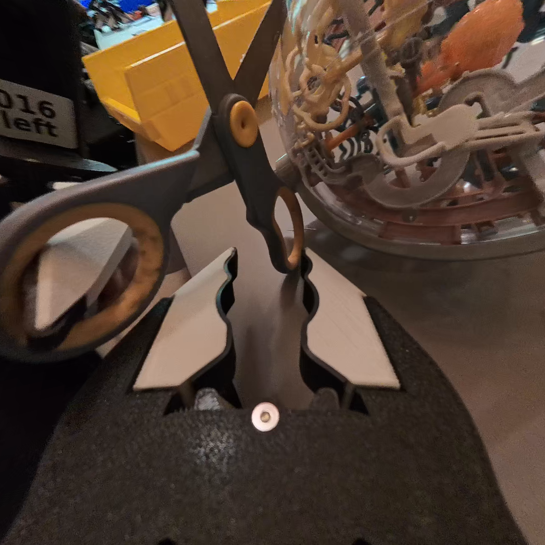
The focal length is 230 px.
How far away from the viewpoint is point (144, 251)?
0.080 metres

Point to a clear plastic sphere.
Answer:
(413, 147)

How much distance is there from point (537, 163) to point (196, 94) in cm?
38.3

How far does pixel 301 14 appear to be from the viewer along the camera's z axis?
93 millimetres

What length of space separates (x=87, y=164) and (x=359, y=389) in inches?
7.20

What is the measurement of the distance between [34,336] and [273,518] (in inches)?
2.60

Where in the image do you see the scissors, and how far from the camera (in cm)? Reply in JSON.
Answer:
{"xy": [241, 123], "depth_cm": 8.3}

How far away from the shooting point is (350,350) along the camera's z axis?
0.072m

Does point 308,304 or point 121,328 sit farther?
point 308,304

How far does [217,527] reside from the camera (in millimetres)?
38

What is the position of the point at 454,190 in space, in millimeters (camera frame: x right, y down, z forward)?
(86, -39, 108)

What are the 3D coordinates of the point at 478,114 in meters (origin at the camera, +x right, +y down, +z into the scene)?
(0.075, -0.058, 0.084)

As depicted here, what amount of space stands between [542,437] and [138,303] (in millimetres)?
189

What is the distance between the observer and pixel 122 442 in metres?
0.051

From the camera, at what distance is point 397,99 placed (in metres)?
0.087

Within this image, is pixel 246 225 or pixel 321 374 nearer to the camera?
pixel 321 374

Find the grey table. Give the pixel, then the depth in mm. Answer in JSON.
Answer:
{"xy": [471, 324], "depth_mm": 141}

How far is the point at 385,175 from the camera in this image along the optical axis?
0.352 ft

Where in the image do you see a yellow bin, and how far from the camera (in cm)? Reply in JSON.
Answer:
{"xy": [165, 88], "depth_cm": 29.9}

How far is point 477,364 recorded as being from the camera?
129 millimetres

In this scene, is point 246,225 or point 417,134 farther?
point 246,225
